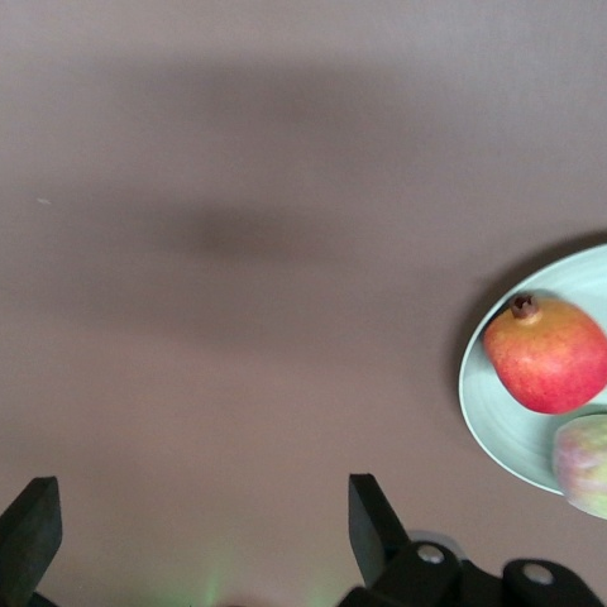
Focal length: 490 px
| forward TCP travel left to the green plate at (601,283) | 185 millimetres |
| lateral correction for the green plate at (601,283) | Right |
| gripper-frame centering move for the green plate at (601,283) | Right by 271 millimetres, then up by 54 millimetres |
